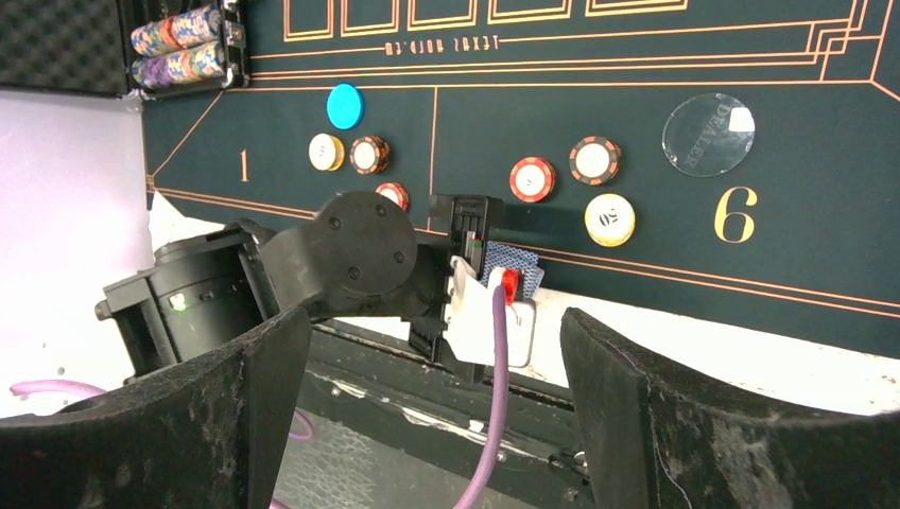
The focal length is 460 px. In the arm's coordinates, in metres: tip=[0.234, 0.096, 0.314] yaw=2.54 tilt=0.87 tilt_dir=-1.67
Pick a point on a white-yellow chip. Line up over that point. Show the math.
White-yellow chip: at (610, 211)
Where the gripper would land: (612, 237)
Offset right in the picture ≈ -0.002 m
Offset up in the picture ≈ 0.022 m
Picture right, in the arm's axes = (cos(yaw), sin(yaw)) = (cos(2.54), sin(2.54)) = (-0.824, 0.566)
Picture up, in the arm's axes = (-sin(yaw), cos(yaw)) = (-0.566, -0.824)
Move = offset right × picture right + offset up × picture up = -0.002 × (-0.824, 0.566) + 0.022 × (-0.566, -0.824) = (-0.011, -0.019) m
Target = tip + move = (0.234, 0.096) + (-0.011, -0.019) = (0.223, 0.077) m
Length of the move = √((-0.011)² + (-0.019)²) = 0.022 m
Lined up to begin with (within 0.02 m)? 0.022 ≥ 0.02, so no
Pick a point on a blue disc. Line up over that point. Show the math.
Blue disc: at (345, 98)
Where the gripper would land: (612, 237)
Offset right in the picture ≈ -0.297 m
Offset up in the picture ≈ 0.147 m
Picture right, in the arm's axes = (cos(yaw), sin(yaw)) = (cos(2.54), sin(2.54)) = (-0.824, 0.566)
Picture up, in the arm's axes = (-sin(yaw), cos(yaw)) = (-0.566, -0.824)
Move = offset right × picture right + offset up × picture up = -0.297 × (-0.824, 0.566) + 0.147 × (-0.566, -0.824) = (0.162, -0.289) m
Target = tip + move = (0.234, 0.096) + (0.162, -0.289) = (0.396, -0.193) m
Length of the move = √(0.162² + (-0.289)²) = 0.331 m
Lined up to begin with (within 0.02 m)? 0.331 ≥ 0.02, so no
